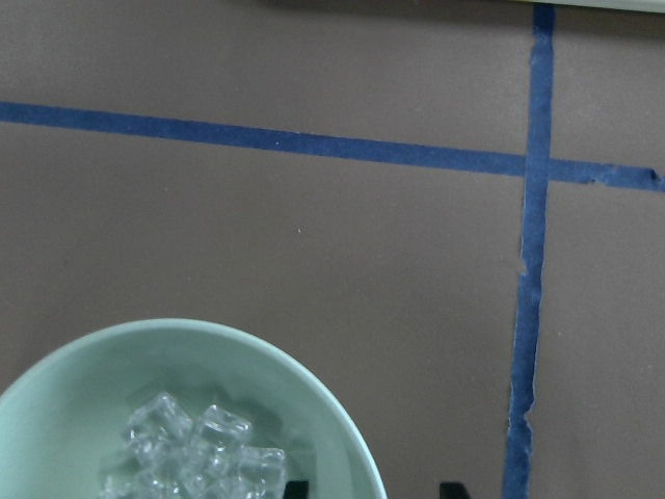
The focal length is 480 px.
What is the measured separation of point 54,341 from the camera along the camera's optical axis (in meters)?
0.204

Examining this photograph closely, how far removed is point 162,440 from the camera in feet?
0.601

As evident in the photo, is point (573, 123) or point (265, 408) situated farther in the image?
point (573, 123)

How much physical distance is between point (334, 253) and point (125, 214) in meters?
0.095

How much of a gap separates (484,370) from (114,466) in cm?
14.7

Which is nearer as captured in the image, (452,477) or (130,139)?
(452,477)

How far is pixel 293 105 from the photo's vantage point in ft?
0.715

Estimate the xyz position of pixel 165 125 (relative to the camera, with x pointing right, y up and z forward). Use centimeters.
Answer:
(-7.7, 5.6, 22.0)

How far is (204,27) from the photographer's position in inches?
9.00

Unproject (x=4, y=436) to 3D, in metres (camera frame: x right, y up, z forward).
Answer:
(-0.105, -0.060, 0.152)

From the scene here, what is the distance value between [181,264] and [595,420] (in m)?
0.178

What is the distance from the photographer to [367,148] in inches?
8.33

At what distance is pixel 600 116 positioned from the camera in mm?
207

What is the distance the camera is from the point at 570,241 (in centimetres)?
19.8

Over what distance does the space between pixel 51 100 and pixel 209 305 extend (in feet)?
0.415

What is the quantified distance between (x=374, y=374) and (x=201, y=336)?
2.88 inches

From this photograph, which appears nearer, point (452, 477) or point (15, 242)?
point (452, 477)

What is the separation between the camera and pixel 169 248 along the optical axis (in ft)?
0.685

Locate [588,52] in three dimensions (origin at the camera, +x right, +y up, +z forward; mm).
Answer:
(114, 87, 214)

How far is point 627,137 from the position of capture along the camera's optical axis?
0.205 m

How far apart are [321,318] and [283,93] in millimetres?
104
